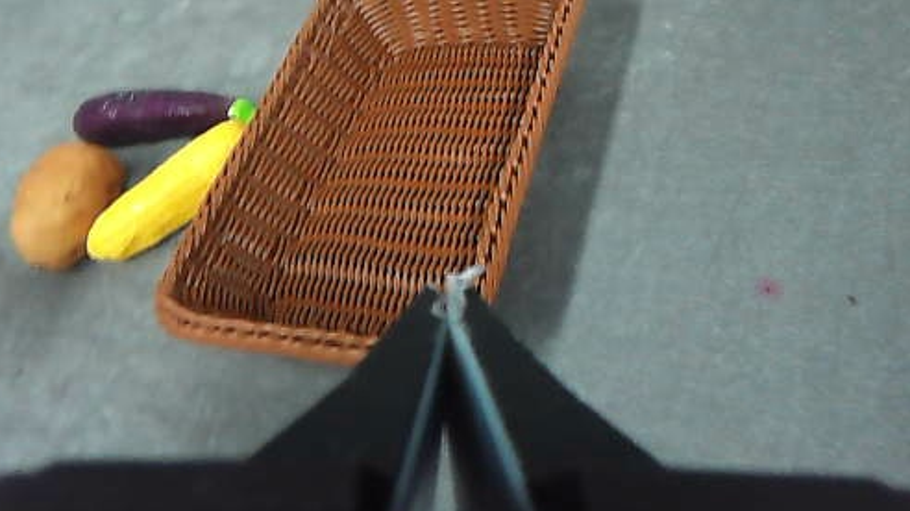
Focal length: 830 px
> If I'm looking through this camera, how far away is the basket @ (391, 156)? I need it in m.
0.53 meters
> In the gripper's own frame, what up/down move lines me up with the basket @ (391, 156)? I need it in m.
0.13 meters down
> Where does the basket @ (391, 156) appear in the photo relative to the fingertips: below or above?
above
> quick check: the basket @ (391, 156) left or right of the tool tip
left
